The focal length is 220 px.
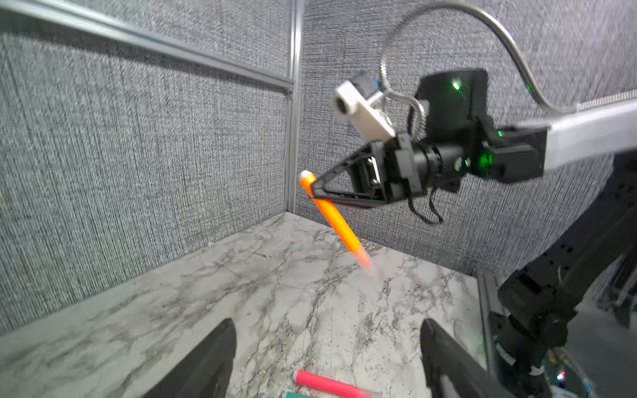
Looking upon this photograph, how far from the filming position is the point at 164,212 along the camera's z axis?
0.581 meters

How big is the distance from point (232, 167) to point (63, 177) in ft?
1.222

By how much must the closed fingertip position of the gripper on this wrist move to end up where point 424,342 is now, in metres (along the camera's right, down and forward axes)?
(0.040, 0.003, -0.005)

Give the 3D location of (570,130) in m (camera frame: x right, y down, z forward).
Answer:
(0.302, -0.085, 0.275)

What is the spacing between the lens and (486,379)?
65 millimetres

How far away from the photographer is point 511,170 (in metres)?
0.263

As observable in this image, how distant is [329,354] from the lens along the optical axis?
1.273ft

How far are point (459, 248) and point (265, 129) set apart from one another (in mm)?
762

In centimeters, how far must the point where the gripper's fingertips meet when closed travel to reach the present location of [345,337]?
37.7

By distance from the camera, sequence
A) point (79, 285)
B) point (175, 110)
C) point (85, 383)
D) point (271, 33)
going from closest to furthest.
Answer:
point (85, 383) < point (79, 285) < point (175, 110) < point (271, 33)

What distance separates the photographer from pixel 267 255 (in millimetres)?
631

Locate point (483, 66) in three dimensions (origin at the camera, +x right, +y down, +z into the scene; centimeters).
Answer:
(41.5, -33.7, 58.6)

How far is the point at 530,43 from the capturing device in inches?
20.92

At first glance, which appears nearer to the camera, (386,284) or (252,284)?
(252,284)

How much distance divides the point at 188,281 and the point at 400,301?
48.9cm

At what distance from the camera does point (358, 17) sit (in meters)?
0.723

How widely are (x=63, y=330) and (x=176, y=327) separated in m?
0.176

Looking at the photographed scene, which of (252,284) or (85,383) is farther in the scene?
(252,284)

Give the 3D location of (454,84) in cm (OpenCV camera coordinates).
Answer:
(14.0, -12.1, 24.4)

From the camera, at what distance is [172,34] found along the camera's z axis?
0.513 metres

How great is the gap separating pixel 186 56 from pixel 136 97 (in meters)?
0.143

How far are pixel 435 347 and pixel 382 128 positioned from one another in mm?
213

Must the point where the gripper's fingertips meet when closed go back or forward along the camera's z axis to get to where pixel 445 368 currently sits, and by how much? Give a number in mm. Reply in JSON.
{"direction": "back", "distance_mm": 21}

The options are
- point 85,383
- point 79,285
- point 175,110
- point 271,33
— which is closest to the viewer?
point 85,383

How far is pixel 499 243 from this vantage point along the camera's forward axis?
646 mm

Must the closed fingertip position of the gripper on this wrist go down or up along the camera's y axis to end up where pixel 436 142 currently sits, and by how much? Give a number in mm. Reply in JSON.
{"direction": "up", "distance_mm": 119}
